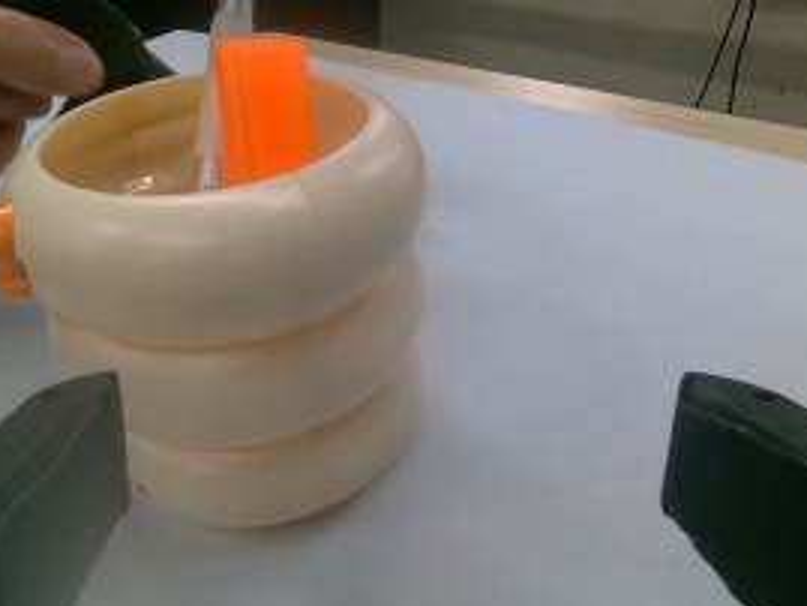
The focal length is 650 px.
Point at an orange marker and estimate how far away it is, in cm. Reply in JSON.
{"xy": [262, 67], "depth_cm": 16.0}
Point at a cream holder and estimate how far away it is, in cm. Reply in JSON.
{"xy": [235, 292], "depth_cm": 12.7}
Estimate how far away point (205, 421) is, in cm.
14.9
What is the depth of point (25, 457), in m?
0.070
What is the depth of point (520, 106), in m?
0.406
